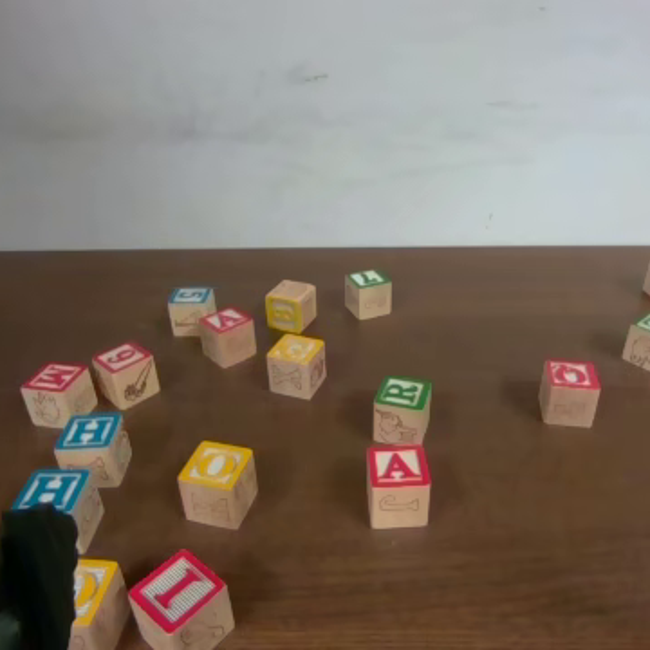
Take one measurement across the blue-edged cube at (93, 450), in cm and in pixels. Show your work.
True size ≈ 3.9 cm
Edges: (55, 450), (130, 450)
Size in pixels = 130 - 55 = 75 px
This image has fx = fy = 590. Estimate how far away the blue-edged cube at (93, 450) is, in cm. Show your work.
Depth = focal length · true size / size in pixels = 590 · 3.9 / 75 = 30.7 cm
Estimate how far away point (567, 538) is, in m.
0.297
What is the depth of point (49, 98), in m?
0.548
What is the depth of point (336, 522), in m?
0.306
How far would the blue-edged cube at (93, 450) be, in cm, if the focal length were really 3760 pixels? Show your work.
Depth = focal length · true size / size in pixels = 3760 · 3.9 / 75 = 195.5 cm
